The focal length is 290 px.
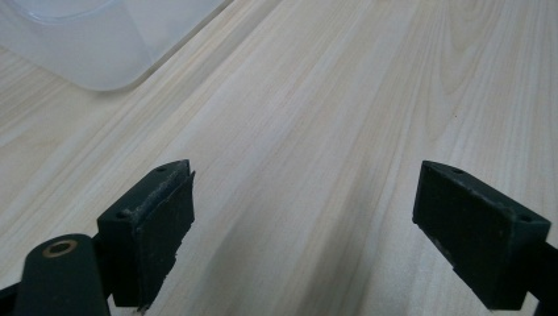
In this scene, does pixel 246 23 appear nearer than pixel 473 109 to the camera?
No

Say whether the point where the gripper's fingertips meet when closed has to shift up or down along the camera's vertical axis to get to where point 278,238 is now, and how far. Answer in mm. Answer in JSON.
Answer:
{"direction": "down", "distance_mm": 27}

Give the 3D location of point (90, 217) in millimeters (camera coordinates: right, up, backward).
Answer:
(-84, -26, -125)

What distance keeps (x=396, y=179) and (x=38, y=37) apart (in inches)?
6.69

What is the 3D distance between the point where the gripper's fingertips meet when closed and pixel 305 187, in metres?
0.024

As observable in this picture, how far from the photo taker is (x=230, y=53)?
0.181 m

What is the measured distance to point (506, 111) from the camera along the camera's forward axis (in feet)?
0.539

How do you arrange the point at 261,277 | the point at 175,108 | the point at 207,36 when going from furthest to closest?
1. the point at 207,36
2. the point at 175,108
3. the point at 261,277

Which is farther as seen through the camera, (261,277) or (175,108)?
(175,108)

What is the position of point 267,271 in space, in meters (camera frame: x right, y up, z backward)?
(-0.005, -0.047, -0.117)

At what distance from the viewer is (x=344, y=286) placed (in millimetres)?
115

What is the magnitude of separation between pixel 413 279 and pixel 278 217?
0.202ft

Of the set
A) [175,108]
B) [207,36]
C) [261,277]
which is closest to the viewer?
[261,277]

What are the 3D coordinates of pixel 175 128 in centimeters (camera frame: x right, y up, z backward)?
(-5.5, 1.6, -15.1)

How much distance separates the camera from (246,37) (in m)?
0.189

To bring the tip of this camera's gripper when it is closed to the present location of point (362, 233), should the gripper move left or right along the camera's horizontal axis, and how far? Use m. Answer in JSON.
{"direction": "right", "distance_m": 0.027}

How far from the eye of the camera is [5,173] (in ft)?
0.441

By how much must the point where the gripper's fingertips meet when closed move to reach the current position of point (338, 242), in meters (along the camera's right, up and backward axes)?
(0.016, -0.029, -0.010)

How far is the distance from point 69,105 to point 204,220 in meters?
0.104

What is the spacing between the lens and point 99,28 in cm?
12.0

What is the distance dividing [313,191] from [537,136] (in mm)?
130

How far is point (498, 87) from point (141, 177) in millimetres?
210

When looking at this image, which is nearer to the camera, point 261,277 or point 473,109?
point 261,277

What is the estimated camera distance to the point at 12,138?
144mm

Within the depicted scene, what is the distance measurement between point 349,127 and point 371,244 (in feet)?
0.206

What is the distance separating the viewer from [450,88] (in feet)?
0.563

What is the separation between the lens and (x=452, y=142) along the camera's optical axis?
152 millimetres
